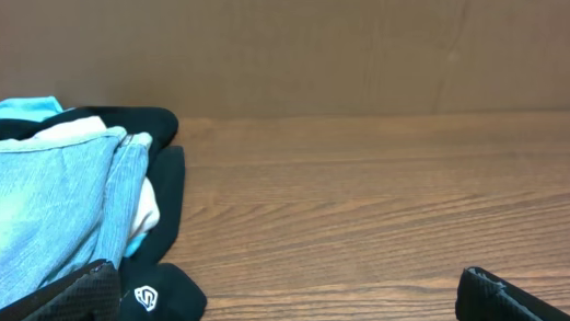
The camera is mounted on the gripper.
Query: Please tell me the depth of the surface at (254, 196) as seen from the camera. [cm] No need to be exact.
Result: 42 cm
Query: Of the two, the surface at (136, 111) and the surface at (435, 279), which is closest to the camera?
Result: The surface at (435, 279)
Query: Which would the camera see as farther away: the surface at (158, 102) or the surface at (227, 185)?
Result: The surface at (158, 102)
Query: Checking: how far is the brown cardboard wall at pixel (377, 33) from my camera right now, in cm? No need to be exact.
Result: 56 cm
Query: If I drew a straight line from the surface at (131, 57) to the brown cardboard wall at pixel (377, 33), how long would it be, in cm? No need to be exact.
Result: 39 cm
